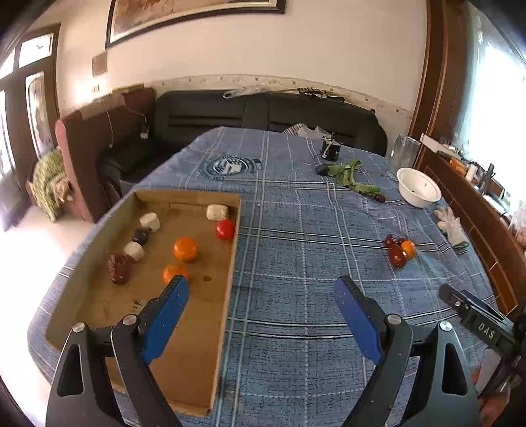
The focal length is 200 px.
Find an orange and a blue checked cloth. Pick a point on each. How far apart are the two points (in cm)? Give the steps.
Orange: at (185, 248), depth ~ 24.5 cm
Blue checked cloth: at (295, 367), depth ~ 17.0 cm
Difference in the image plane ~ 17.8 cm
Depth difference = 24.5 - 17.0 = 7.5 cm
Straight-line distance = sqrt(difference in the image plane**2 + depth difference**2) = sqrt(17.8**2 + 7.5**2) = 19.3 cm
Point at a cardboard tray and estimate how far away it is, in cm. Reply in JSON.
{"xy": [187, 371], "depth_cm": 14.8}
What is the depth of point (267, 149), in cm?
59.1
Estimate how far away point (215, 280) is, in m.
0.238
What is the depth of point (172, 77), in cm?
135.2
